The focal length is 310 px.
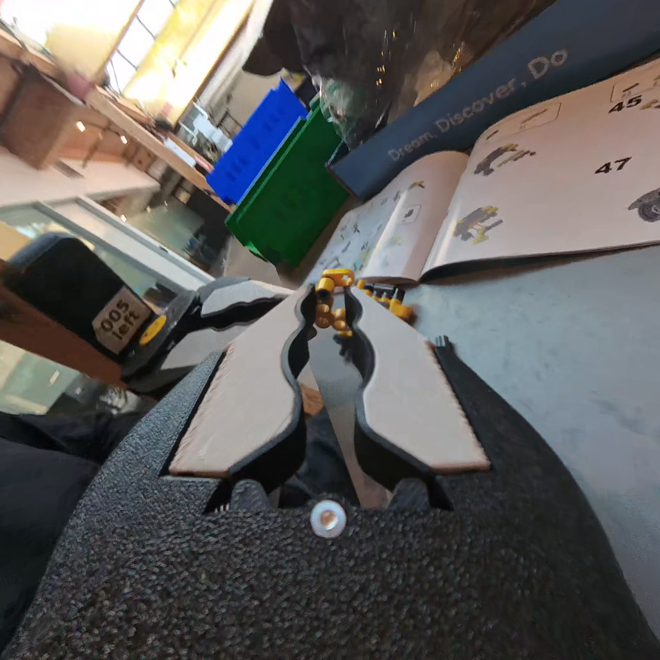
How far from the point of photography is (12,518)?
0.630ft

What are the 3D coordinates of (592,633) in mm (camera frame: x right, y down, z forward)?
(34, 39, 42)

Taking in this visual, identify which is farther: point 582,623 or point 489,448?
point 489,448

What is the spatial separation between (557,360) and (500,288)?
5.3 cm

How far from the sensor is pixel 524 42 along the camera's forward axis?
0.607 ft

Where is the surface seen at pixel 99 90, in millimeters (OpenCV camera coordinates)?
(-2820, -2947, 3748)

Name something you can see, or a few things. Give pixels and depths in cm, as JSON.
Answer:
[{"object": "open white instruction booklet", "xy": [543, 188], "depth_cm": 16.8}, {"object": "grey table", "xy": [562, 350], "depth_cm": 12.8}]

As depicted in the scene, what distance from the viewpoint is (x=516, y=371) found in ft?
0.45

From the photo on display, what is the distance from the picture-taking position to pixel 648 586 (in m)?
0.08

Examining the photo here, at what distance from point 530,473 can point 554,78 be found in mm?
255

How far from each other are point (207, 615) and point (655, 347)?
0.479ft

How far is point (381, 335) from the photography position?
10.2cm

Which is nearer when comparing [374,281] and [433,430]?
[433,430]

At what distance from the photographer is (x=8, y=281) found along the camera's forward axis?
167mm

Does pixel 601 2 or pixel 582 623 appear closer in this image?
pixel 582 623

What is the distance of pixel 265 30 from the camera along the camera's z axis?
0.28m

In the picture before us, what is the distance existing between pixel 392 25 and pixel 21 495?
0.46m

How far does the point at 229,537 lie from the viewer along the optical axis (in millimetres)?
50
